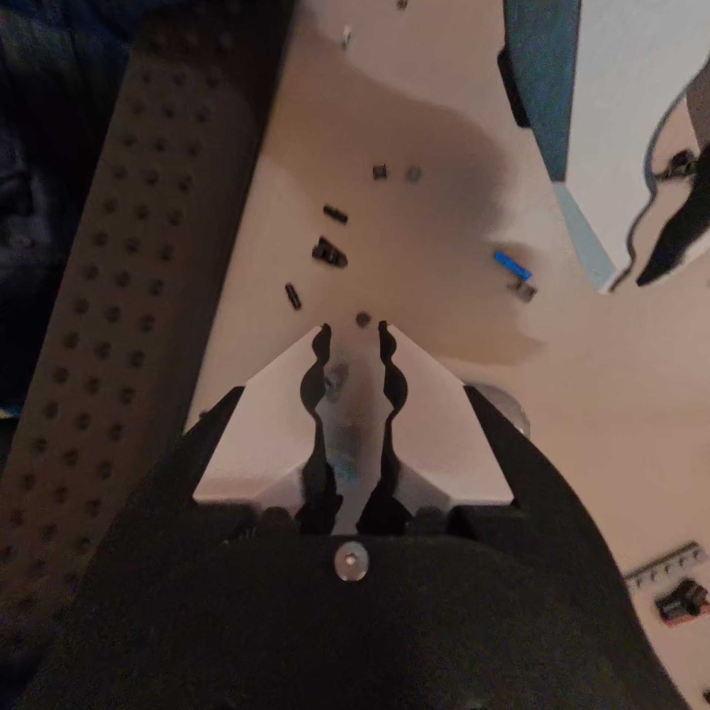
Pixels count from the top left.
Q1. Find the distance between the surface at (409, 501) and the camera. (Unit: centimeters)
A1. 7.3

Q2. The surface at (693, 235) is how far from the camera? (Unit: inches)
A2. 3.8

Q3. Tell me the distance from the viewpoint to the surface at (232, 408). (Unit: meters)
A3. 0.084

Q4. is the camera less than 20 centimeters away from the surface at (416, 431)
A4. Yes

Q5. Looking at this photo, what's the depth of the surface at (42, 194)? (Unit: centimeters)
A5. 24.2

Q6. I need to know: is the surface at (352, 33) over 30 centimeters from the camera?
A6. No

